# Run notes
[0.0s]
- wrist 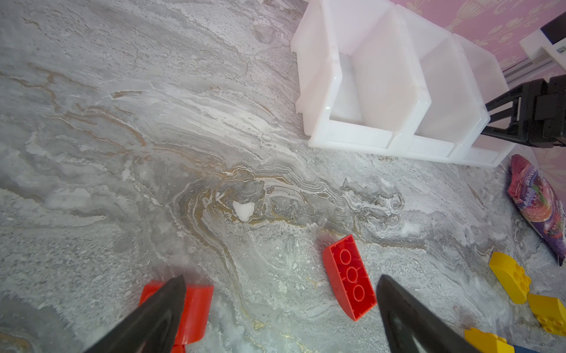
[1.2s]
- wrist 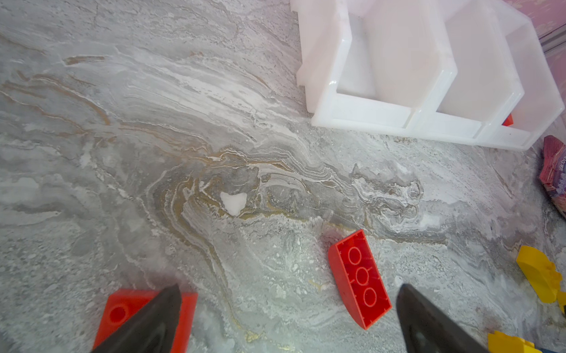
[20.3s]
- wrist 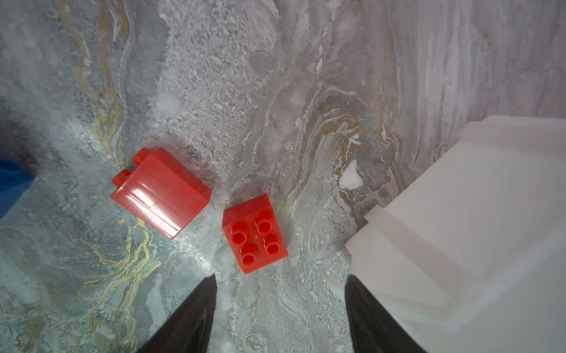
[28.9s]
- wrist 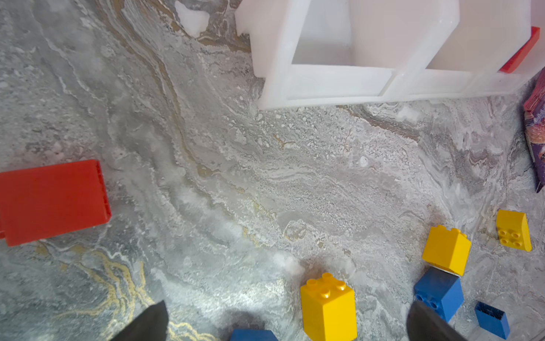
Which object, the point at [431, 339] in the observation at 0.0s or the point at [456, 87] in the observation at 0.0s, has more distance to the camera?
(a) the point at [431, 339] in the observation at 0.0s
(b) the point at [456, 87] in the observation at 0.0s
b

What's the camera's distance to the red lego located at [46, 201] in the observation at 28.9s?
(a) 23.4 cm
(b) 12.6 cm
b

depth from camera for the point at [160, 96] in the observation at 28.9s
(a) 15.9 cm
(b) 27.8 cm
a

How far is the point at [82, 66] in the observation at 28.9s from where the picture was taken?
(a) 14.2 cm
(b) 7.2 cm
a

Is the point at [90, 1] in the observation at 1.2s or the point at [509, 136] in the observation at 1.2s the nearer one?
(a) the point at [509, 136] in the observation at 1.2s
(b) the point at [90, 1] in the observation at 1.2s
b

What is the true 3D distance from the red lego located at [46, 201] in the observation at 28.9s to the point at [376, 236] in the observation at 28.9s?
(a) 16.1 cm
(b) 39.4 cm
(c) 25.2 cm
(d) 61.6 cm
c

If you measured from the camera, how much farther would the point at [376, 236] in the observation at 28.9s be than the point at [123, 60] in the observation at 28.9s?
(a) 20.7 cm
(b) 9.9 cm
b

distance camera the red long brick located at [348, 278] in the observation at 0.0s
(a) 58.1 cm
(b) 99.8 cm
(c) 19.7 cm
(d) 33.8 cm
c

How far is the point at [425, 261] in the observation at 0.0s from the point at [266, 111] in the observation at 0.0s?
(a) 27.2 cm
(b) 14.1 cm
a

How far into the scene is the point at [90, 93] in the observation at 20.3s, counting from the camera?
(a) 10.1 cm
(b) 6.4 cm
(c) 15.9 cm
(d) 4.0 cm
a

